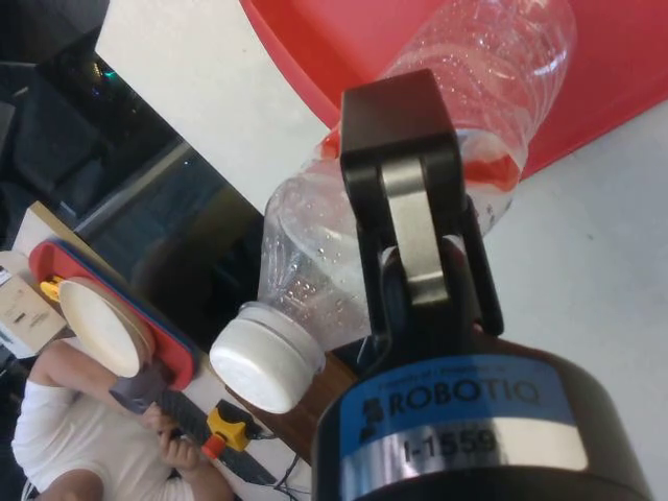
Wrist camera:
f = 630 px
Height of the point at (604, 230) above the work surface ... 0.0 cm.
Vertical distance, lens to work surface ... 34.8 cm.
